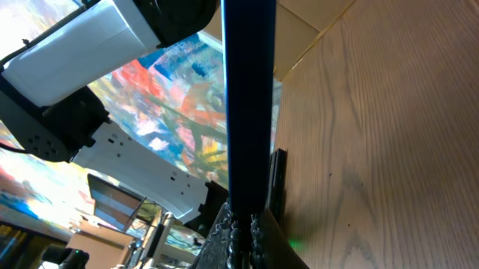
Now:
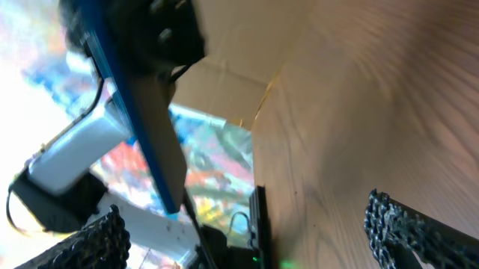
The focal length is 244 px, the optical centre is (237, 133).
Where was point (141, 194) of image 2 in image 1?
[150, 122]
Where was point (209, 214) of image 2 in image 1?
[214, 157]
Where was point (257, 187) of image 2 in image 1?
[279, 149]
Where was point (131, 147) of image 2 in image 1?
[146, 70]
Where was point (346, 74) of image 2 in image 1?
[465, 37]
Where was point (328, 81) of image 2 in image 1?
[425, 43]
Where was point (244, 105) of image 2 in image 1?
[283, 50]
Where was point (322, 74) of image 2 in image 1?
[416, 31]
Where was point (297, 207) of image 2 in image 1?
[328, 192]
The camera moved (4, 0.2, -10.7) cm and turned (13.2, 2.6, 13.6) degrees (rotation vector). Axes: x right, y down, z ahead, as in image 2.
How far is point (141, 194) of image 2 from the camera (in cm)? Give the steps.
Same point in image 1: (150, 122)
Lens distortion: small
Without the rotation = (150, 122) rotated by (-13.2, -2.6, -13.6) degrees = (142, 202)
Parallax in y = 202 - 194 = 8 px, too small to triangulate
Depth ~ 129.2 cm
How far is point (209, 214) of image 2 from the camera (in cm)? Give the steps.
Same point in image 1: (214, 157)
Lens distortion: small
Without the rotation = (214, 157) rotated by (-13.2, -2.6, -13.6) degrees = (215, 222)
Parallax in y = 222 - 214 = 8 px, too small to triangulate
Depth ~ 138.8 cm
